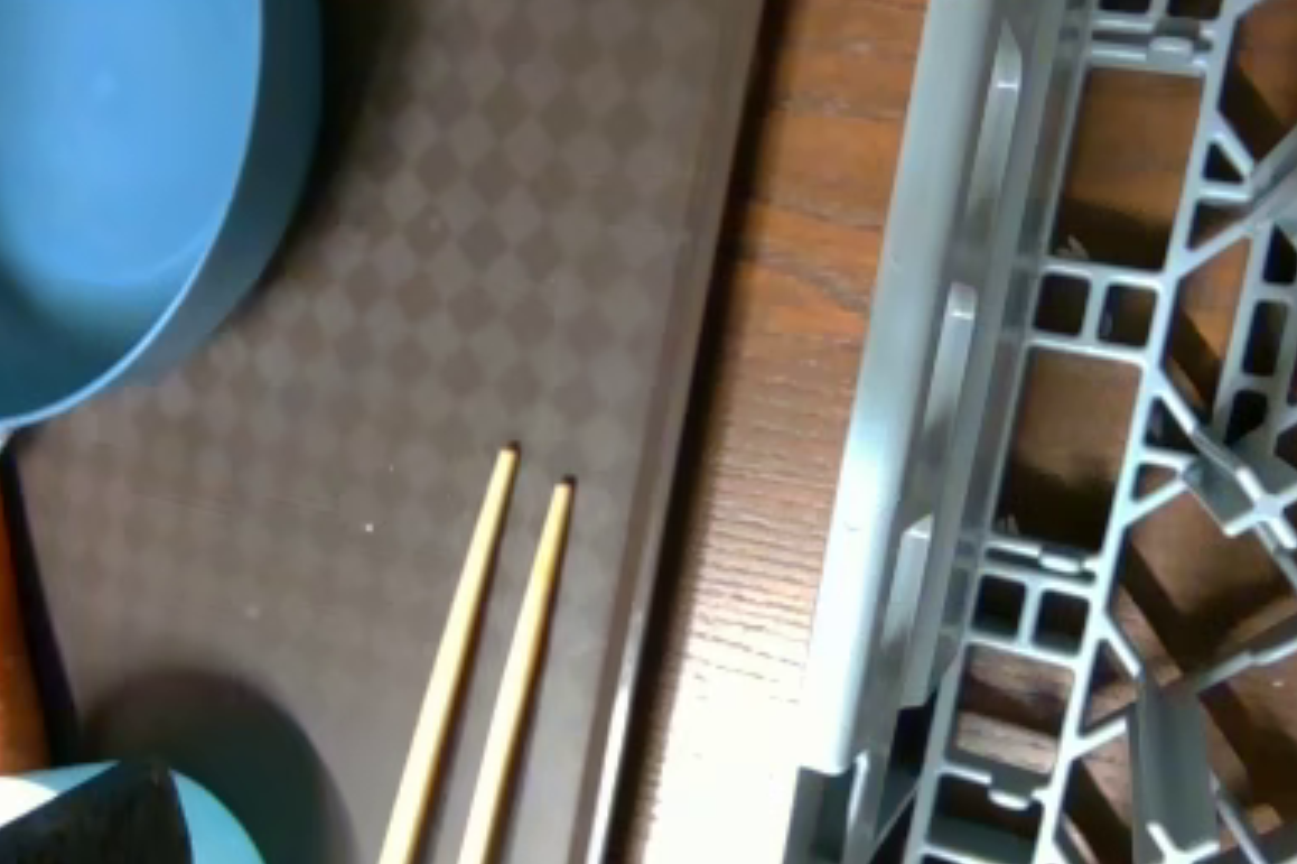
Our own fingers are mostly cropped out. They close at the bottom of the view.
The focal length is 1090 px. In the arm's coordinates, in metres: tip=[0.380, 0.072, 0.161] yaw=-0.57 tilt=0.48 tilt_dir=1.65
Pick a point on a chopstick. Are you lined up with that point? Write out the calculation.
Chopstick: pixel (525, 650)
Where the gripper would land: (949, 603)
Offset right in the image ≈ -0.120 m
Offset up in the image ≈ -0.030 m
Image right, in the arm's axes = (cos(yaw), sin(yaw)) = (cos(-0.57), sin(-0.57)) = (0.842, -0.540)
Image up, in the arm's axes = (-sin(yaw), cos(yaw)) = (0.540, 0.842)
Move = offset right × image right + offset up × image up = -0.120 × (0.842, -0.540) + (-0.030) × (0.540, 0.842) = (-0.117, 0.040) m
Target = tip + move = (0.380, 0.072) + (-0.117, 0.040) = (0.263, 0.112) m
Distance to move = √((-0.117)² + 0.040²) = 0.124 m
Lined up (within 0.02 m)? 0.124 ≥ 0.02, so no
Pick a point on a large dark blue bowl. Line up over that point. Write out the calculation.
Large dark blue bowl: pixel (11, 28)
Where the gripper would land: (949, 603)
Offset right in the image ≈ -0.294 m
Offset up in the image ≈ 0.150 m
Image right, in the arm's axes = (cos(yaw), sin(yaw)) = (cos(-0.57), sin(-0.57)) = (0.842, -0.540)
Image up, in the arm's axes = (-sin(yaw), cos(yaw)) = (0.540, 0.842)
Move = offset right × image right + offset up × image up = -0.294 × (0.842, -0.540) + 0.150 × (0.540, 0.842) = (-0.167, 0.285) m
Target = tip + move = (0.380, 0.072) + (-0.167, 0.285) = (0.213, 0.357) m
Distance to move = √((-0.167)² + 0.285²) = 0.330 m
Lined up already (within 0.02 m)? 0.330 ≥ 0.02, so no
